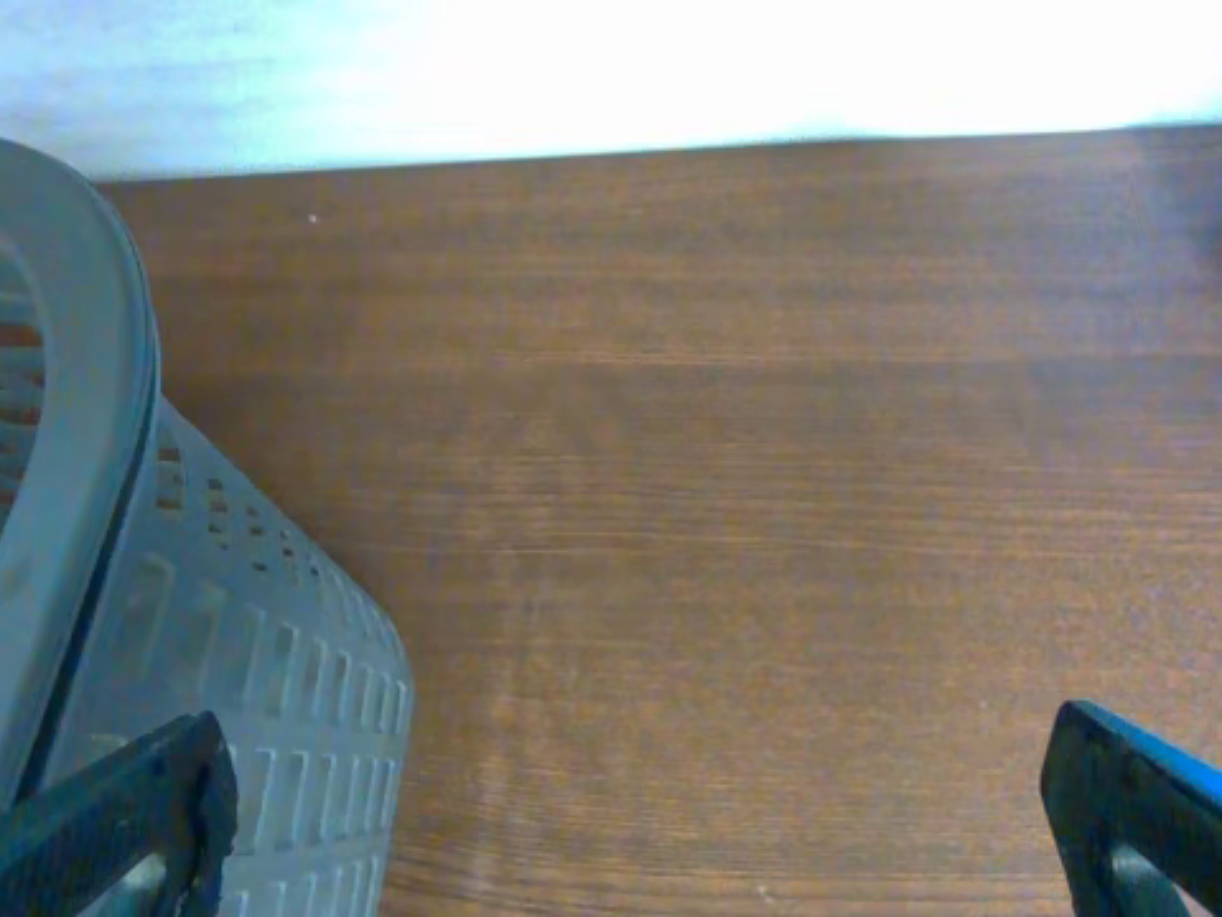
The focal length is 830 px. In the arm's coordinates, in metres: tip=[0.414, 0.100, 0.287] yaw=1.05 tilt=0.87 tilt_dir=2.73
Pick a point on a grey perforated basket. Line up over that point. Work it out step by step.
Grey perforated basket: at (85, 594)
Going straight down, the gripper lands at: (727, 802)
Offset right in the image ≈ -0.100 m
Offset up in the image ≈ 0.027 m
Image right, in the arm's axes = (cos(yaw), sin(yaw)) = (cos(1.05), sin(1.05)) = (0.498, 0.867)
Image up, in the arm's axes = (-sin(yaw), cos(yaw)) = (-0.867, 0.498)
Move = offset right · image right + offset up · image up = -0.100 · (0.498, 0.867) + 0.027 · (-0.867, 0.498) = (-0.073, -0.073) m
New position = tip + move = (0.414, 0.100) + (-0.073, -0.073) = (0.341, 0.027) m
Distance to move = √((-0.073)² + (-0.073)²) = 0.103 m
Lined up before the move (within 0.02 m)? 0.103 ≥ 0.02, so no
